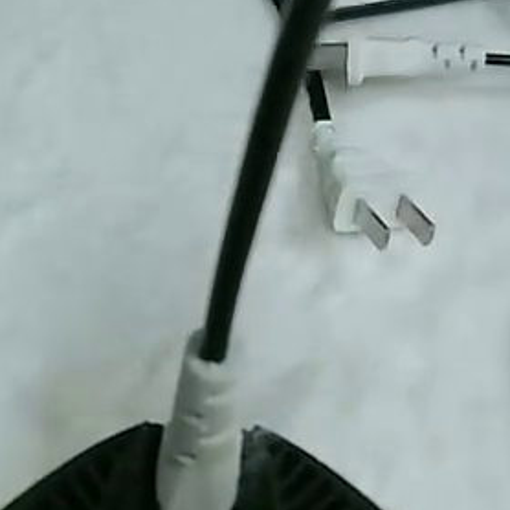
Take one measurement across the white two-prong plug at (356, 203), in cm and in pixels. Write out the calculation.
Actual size ≈ 2.1 cm
Opposite edges: (336, 229), (385, 167)
Apparent size = √((385 - 336)² + (229 - 167)²) = 79 px
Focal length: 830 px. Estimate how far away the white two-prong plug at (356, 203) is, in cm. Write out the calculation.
Depth = focal length × actual size / apparent size = 830 × 2.1 / 79 = 22.1 cm
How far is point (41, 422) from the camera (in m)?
0.208
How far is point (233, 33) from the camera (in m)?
0.284
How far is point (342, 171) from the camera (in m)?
0.221
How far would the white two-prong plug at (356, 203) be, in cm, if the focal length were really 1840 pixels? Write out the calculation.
Depth = focal length × actual size / apparent size = 1840 × 2.1 / 79 = 48.9 cm
